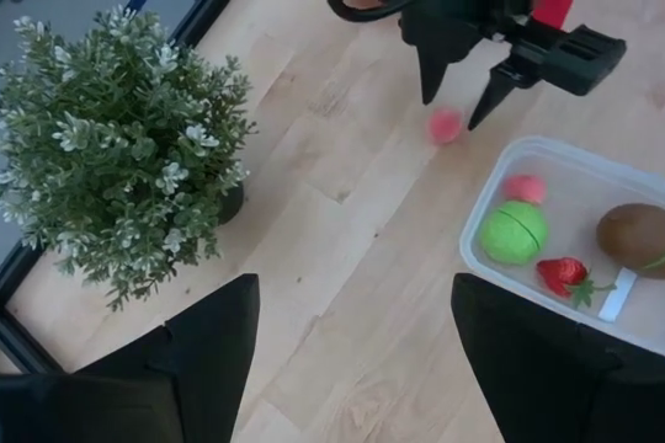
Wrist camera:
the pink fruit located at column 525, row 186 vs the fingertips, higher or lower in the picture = higher
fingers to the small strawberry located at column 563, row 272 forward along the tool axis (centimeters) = 18.5
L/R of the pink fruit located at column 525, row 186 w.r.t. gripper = right
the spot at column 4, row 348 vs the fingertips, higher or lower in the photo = lower
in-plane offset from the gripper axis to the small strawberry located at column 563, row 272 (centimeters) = right: 18.0, down: 8.6
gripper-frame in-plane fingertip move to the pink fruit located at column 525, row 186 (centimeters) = right: 16.0, down: 2.7
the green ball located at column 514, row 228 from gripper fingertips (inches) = 9.9
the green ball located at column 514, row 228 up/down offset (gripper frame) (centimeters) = down: 5.4
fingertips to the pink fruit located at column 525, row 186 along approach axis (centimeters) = 23.0
